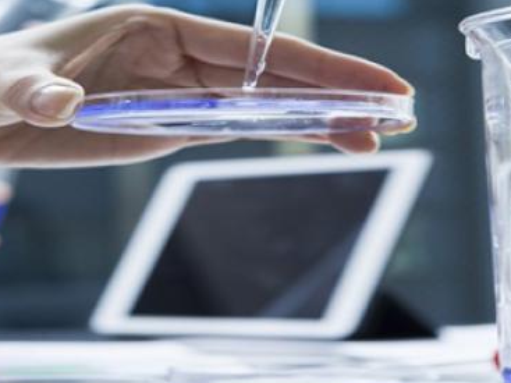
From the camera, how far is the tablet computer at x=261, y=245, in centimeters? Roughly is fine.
Close to 141cm.

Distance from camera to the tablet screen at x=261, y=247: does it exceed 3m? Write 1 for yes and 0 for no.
0

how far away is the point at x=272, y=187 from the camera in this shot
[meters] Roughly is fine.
Roughly 1.43m.

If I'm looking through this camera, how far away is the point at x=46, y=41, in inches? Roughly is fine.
Depth: 41in.

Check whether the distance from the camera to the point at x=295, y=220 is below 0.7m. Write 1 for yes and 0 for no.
0

